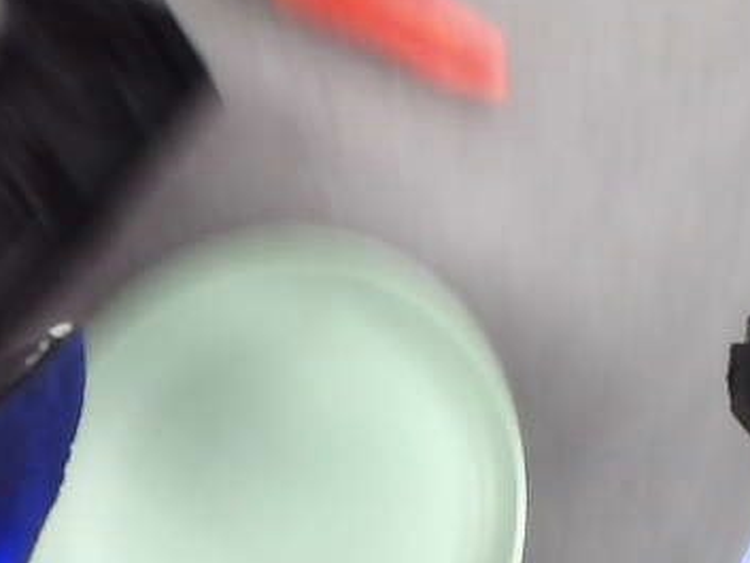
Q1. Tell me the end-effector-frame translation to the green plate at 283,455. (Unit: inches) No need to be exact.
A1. You'd move 2 inches to the left, 7 inches down and 8 inches forward.

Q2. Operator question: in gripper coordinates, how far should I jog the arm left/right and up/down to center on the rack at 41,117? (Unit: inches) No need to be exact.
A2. The sideways and vertical offset from the gripper's axis to the rack at 41,117 is 7 inches to the left and 3 inches down.

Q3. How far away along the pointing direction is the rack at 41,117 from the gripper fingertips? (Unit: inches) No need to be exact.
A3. Around 13 inches to go.

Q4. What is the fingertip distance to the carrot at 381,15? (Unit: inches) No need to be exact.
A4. Approximately 14 inches.

